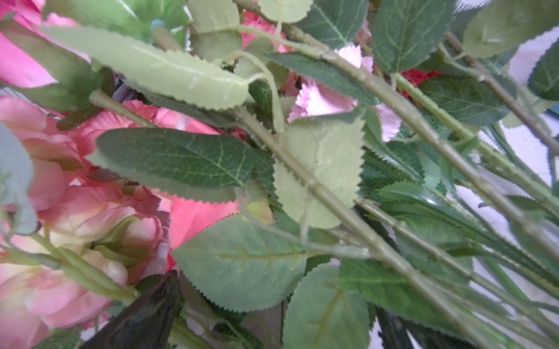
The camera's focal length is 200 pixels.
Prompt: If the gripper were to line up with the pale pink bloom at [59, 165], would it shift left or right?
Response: Left.

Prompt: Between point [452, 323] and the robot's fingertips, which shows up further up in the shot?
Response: The robot's fingertips.

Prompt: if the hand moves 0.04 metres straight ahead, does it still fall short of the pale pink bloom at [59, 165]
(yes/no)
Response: No.

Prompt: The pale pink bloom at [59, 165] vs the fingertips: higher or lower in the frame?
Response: Higher.

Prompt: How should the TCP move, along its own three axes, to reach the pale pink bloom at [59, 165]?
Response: Left 0.107 metres, up 0.046 metres, forward 0.025 metres.

